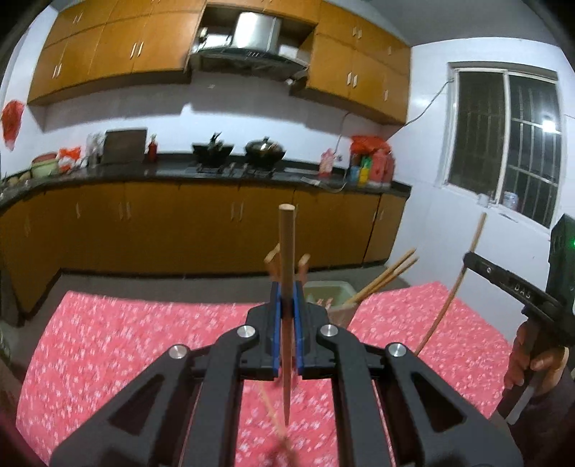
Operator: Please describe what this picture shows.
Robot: The picture shows a kitchen with brown cabinets and a dark countertop, seen beyond a surface with a red and white pattern on which a container of long sticks stands, with dark gripper parts in the foreground.
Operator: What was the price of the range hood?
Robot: The photo cannot show that.
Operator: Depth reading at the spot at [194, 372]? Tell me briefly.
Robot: Approximately 63 mm.
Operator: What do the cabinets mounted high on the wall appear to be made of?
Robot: They appear to be made of wood.
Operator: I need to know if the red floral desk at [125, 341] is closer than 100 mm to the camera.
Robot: no
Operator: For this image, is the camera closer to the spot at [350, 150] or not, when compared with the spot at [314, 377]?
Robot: no
